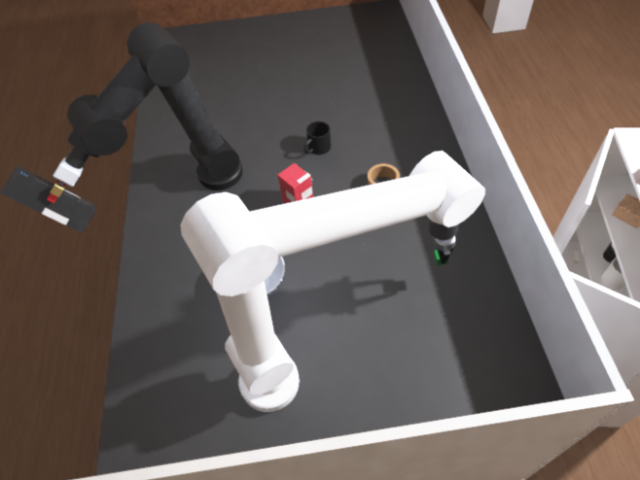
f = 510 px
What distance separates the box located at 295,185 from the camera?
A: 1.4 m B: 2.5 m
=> A
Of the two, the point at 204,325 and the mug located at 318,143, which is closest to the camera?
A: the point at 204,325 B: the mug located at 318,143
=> A
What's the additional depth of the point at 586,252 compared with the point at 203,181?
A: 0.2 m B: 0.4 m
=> B
